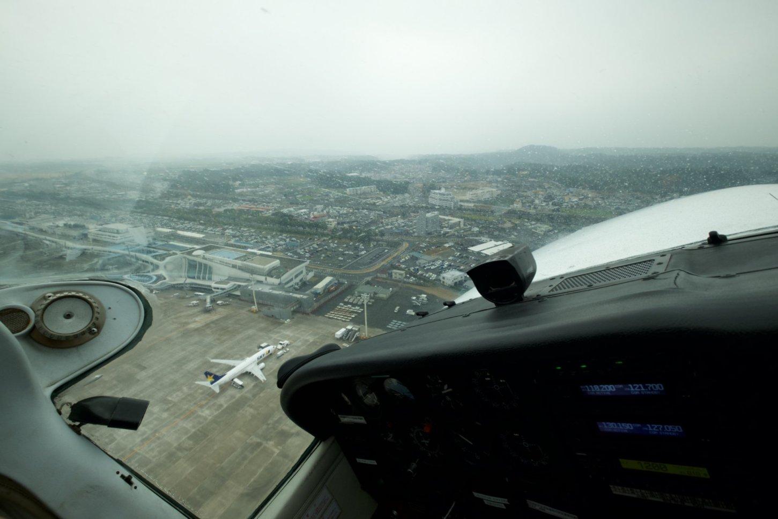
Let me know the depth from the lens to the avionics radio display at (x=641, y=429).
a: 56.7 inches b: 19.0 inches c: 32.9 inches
b

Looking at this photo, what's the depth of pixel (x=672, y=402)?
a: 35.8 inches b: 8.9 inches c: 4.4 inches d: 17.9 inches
d

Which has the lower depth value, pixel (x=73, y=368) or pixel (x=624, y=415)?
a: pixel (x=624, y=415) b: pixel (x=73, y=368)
a

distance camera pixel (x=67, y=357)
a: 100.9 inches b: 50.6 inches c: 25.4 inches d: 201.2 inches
c

